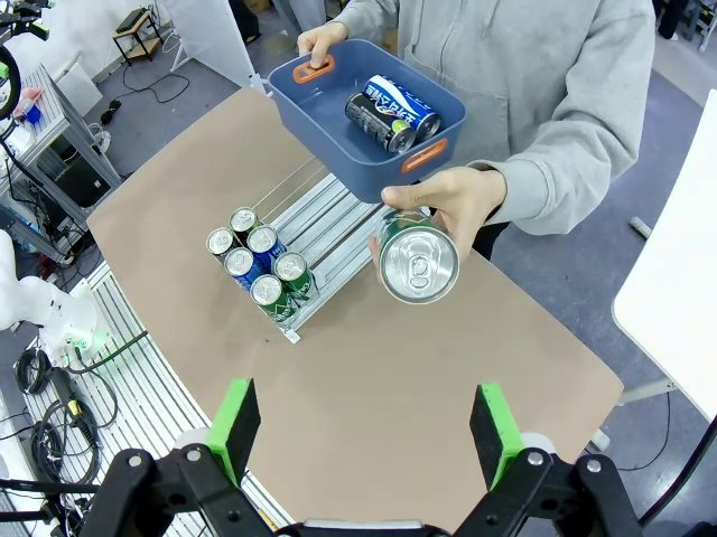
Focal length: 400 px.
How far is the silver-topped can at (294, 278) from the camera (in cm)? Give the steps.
Actual size ≈ 4.7 cm
Edges: (285, 285), (308, 268)
Apparent size = √((308 − 285)² + (285 − 268)²) = 29 px
Distance from the camera = focal length × actual size ÷ apparent size = 400 × 4.7 ÷ 29 = 64.8 cm
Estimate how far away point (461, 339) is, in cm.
70.9
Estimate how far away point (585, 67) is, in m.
0.451
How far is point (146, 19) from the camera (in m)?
2.344
